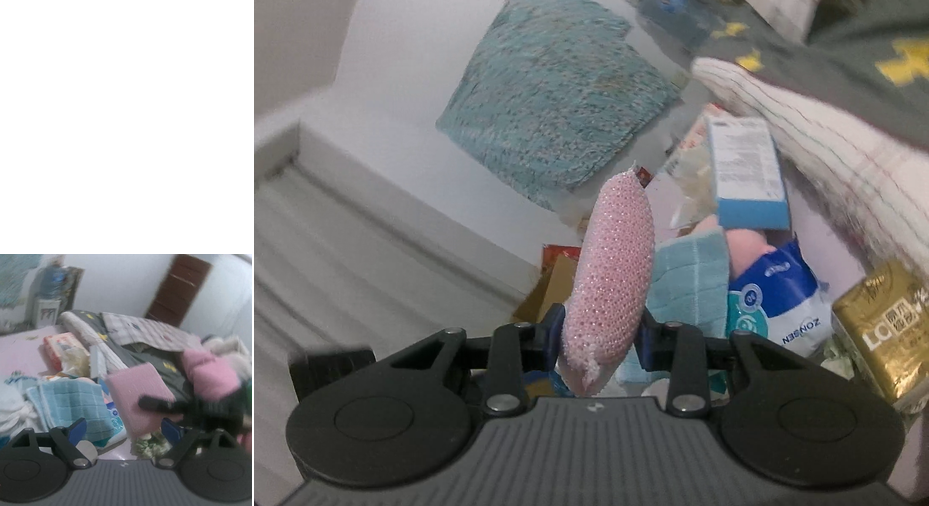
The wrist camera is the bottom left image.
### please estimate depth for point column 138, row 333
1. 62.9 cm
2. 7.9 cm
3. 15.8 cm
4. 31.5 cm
1

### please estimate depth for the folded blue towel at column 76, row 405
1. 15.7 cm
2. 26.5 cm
2

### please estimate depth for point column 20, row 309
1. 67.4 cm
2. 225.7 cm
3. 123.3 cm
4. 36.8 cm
3

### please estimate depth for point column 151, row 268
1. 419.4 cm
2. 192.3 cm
2

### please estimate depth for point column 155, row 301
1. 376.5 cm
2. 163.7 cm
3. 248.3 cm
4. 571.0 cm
3

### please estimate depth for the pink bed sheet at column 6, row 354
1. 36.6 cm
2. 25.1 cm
1

